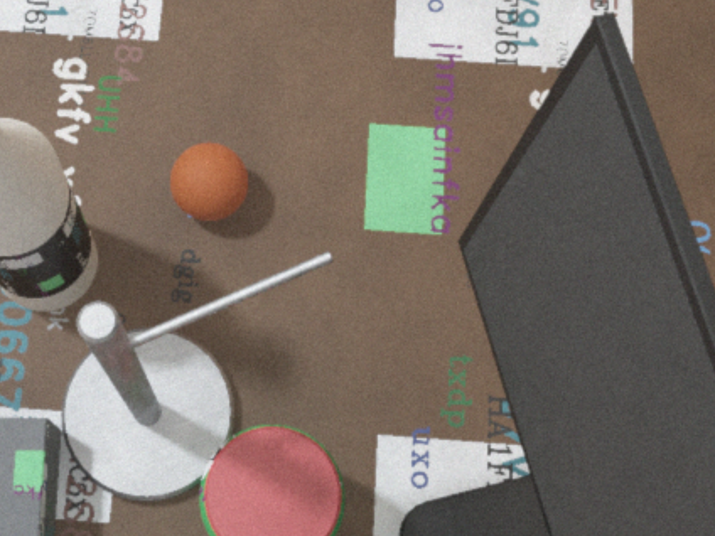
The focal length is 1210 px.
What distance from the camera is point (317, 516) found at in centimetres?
72.3

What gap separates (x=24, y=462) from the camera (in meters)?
0.766

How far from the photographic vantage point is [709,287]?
1.544 ft

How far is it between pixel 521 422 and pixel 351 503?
15.1 centimetres

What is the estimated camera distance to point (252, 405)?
33.71 inches

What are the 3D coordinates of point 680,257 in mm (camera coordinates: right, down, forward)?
(123, -4, 475)

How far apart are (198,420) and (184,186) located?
165 millimetres

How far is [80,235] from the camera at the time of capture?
2.568 feet

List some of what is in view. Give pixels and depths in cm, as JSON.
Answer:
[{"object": "ball", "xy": [209, 181], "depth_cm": 83.8}, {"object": "bottle", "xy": [7, 198], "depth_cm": 65.9}, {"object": "jar", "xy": [272, 499], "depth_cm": 72.3}]

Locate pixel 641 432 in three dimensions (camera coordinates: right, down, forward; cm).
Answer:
(12.8, 7.4, 56.2)

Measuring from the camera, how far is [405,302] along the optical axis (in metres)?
0.886

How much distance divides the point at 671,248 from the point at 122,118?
20.80 inches

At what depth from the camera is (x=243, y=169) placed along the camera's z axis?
33.80 inches

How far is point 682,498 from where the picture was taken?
0.533m
